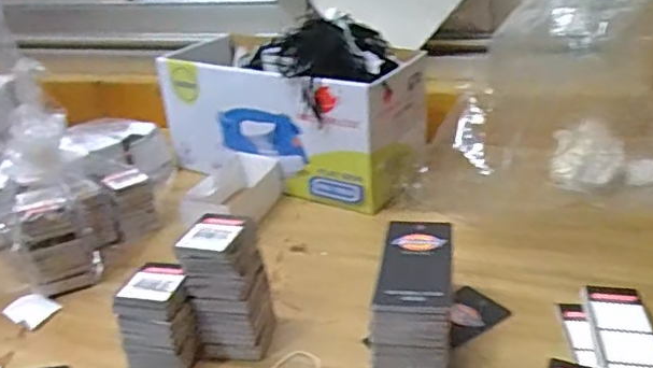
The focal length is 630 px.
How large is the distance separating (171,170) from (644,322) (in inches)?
19.70

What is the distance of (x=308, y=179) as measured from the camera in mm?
656

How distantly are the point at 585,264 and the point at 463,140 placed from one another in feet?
0.503

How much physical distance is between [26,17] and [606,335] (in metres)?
0.965

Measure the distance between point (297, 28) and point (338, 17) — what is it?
0.150 feet

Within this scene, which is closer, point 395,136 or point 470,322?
point 470,322

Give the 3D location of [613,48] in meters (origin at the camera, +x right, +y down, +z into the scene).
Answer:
(0.310, -0.146, 0.682)

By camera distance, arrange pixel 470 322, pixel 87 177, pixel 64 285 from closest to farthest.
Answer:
pixel 470 322, pixel 64 285, pixel 87 177

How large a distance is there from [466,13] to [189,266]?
487 mm

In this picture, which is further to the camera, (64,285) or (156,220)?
(156,220)

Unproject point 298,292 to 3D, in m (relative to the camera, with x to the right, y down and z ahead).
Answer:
(-0.023, 0.089, 0.524)

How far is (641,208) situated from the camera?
1.970 feet

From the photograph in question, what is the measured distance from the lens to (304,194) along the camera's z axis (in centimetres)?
66.9

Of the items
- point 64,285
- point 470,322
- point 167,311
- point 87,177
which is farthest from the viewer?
point 87,177

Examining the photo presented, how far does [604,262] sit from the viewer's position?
0.539 meters

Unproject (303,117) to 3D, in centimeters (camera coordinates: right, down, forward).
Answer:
(-2.2, -6.5, 62.2)

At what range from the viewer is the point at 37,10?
1.029 m

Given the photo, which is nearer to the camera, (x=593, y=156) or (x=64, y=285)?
(x=64, y=285)

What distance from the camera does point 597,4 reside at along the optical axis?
673 mm

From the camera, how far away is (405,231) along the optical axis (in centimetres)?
48.1

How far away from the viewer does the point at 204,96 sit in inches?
27.02

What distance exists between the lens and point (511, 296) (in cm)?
49.9

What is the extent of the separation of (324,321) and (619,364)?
8.26 inches
